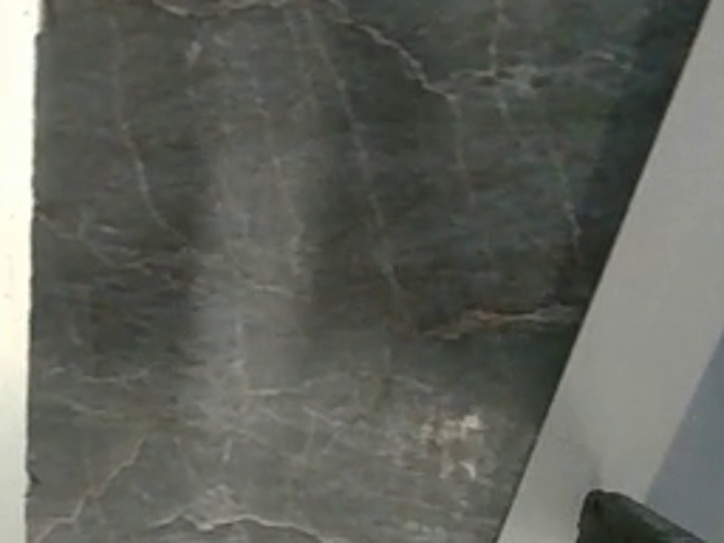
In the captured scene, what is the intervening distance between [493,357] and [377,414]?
0.017 metres

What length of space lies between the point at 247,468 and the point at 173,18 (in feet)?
0.200

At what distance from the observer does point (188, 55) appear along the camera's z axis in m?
0.149

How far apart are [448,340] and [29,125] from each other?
6.5 cm

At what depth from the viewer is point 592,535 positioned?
142mm

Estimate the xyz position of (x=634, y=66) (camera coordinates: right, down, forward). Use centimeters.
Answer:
(2.9, -2.2, 13.9)

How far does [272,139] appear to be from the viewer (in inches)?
5.92

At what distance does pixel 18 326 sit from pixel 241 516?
4.2 cm

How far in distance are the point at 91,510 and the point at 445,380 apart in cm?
5.8

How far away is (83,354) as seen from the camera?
6.58 inches

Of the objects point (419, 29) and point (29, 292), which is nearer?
point (419, 29)

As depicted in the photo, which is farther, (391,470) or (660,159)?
(391,470)

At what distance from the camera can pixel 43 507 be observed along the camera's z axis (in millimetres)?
179

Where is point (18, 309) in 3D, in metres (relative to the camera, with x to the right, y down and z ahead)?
(-0.049, 0.005, 0.169)

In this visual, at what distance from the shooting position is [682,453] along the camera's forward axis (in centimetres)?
14.9

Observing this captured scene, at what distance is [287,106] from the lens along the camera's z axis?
0.487 ft

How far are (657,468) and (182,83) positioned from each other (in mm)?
74

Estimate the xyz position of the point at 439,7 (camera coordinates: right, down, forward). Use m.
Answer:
(0.008, -0.029, 0.141)

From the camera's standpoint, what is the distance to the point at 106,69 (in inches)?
5.98

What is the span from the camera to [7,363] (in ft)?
0.576

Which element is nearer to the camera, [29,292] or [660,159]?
[660,159]
